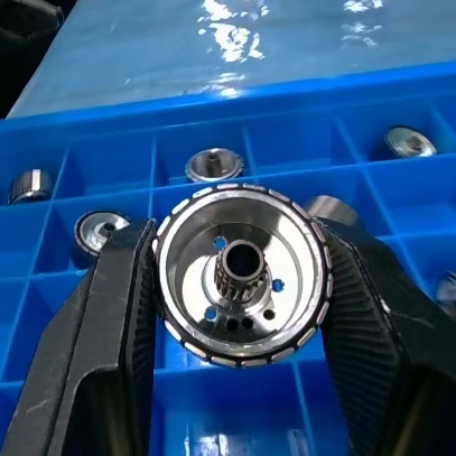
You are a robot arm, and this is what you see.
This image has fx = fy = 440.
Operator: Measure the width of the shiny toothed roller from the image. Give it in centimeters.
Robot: 3.2
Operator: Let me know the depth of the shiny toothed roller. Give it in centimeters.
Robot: 8.5
